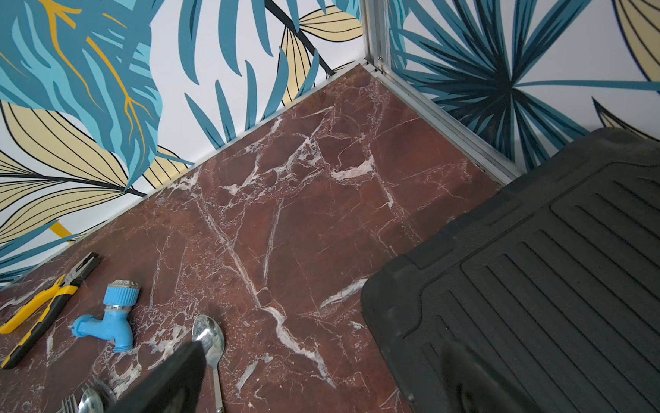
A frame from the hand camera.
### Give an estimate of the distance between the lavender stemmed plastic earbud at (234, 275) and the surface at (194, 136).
not in view

### Does the black ribbed plastic case at (549, 278) or the surface at (203, 160) sit farther from the camera?
the surface at (203, 160)

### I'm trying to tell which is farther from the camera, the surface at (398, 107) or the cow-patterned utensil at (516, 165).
not found

### Say which is nearer to the lens: the surface at (165, 409) or the surface at (588, 355).
the surface at (165, 409)

### Need depth of the surface at (88, 189) from the camera.
42.8cm

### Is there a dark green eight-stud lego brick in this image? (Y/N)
N

